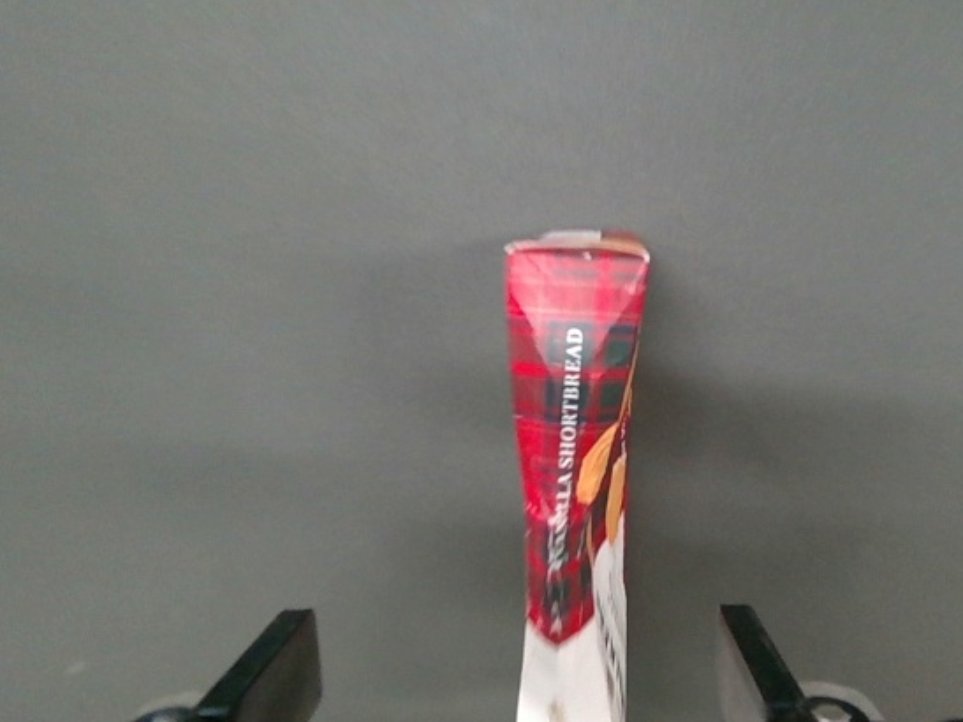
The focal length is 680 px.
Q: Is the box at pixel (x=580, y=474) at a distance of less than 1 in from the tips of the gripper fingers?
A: No.
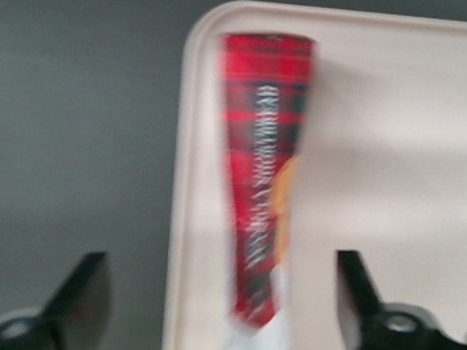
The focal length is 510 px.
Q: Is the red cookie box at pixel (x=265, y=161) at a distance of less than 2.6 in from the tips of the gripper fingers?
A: Yes.
